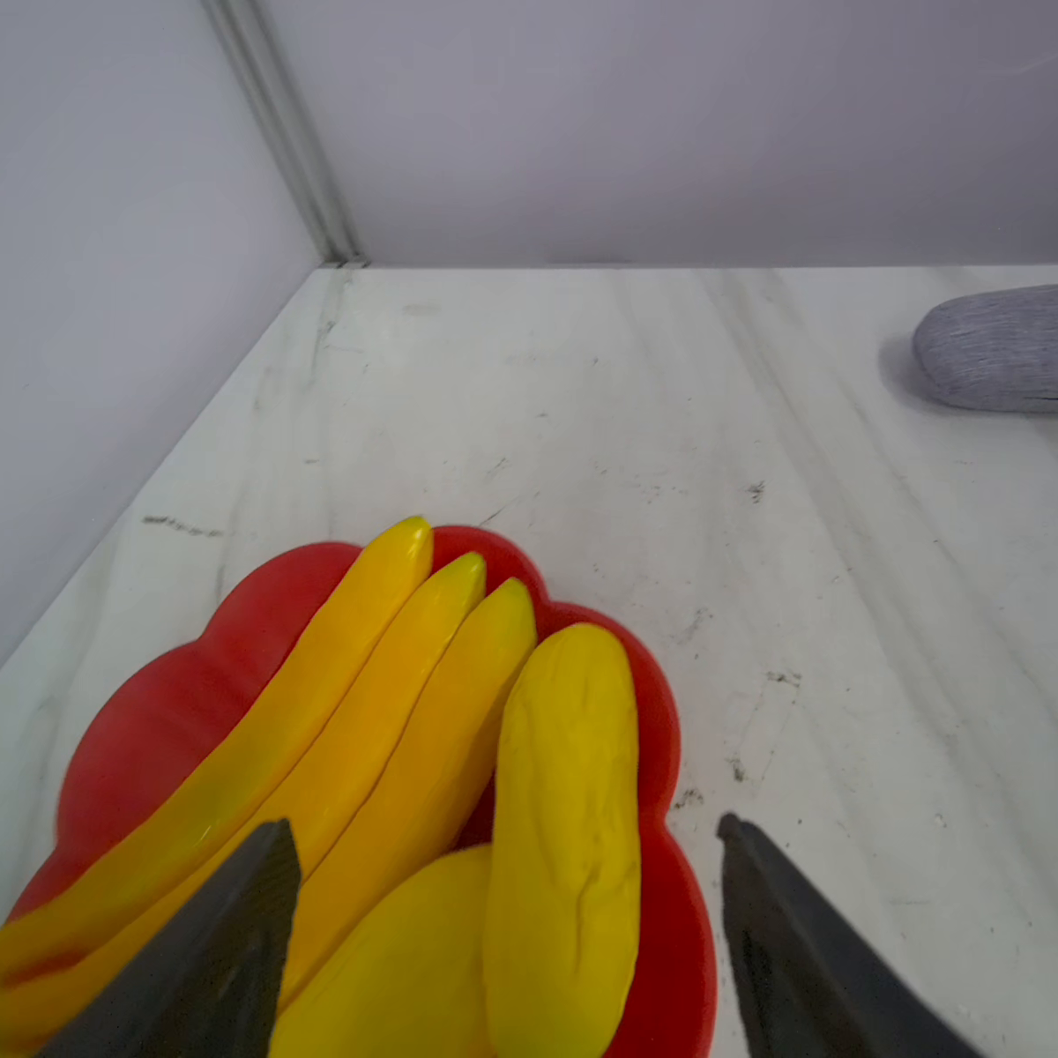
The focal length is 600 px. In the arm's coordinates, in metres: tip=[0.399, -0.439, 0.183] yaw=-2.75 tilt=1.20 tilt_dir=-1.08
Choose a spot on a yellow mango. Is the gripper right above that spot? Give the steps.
Yellow mango: pixel (564, 831)
Where the gripper would land: (576, 942)
Gap right in the image ~ -0.001 m
Gap up in the image ~ 0.023 m
Image right, in the arm's axes = (cos(yaw), sin(yaw)) = (cos(-2.75), sin(-2.75)) = (-0.924, -0.382)
Image up, in the arm's axes = (-sin(yaw), cos(yaw)) = (0.382, -0.924)
Move = gap right * image right + gap up * image up = -0.001 * (-0.924, -0.382) + 0.023 * (0.382, -0.924) = (0.010, -0.021) m
Target = tip + move = (0.399, -0.439) + (0.010, -0.021) = (0.409, -0.460) m
Length of the move = sqrt(0.010**2 + (-0.021)**2) = 0.023 m
Lined up (within 0.02 m)? 0.023 >= 0.02, so no
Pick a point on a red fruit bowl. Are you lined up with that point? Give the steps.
Red fruit bowl: pixel (170, 714)
Where the gripper would land: (576, 942)
Gap right in the image ~ -0.180 m
Gap up in the image ~ 0.092 m
Image right, in the arm's axes = (cos(yaw), sin(yaw)) = (cos(-2.75), sin(-2.75)) = (-0.924, -0.382)
Image up, in the arm's axes = (-sin(yaw), cos(yaw)) = (0.382, -0.924)
Move = gap right * image right + gap up * image up = -0.180 * (-0.924, -0.382) + 0.092 * (0.382, -0.924) = (0.201, -0.016) m
Target = tip + move = (0.399, -0.439) + (0.201, -0.016) = (0.600, -0.455) m
Length of the move = sqrt(0.201**2 + (-0.016)**2) = 0.202 m
Lined up (within 0.02 m)? 0.202 >= 0.02, so no
